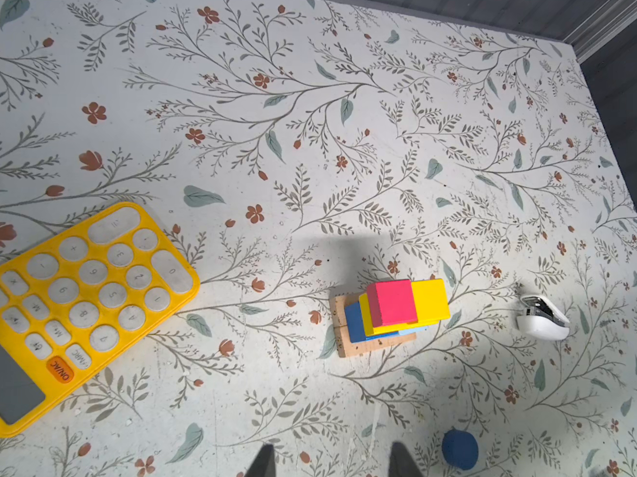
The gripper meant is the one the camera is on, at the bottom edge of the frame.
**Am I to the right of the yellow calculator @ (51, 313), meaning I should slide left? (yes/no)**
Yes

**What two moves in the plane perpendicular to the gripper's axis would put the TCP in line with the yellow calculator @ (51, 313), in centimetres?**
Left 17.8 cm, down 2.6 cm

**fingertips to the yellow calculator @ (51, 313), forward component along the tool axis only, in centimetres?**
Approx. 11.9 cm

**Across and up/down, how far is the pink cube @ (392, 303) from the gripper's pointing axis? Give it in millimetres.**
Right 46 mm, down 33 mm

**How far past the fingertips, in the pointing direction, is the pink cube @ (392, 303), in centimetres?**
Approx. 13.8 cm

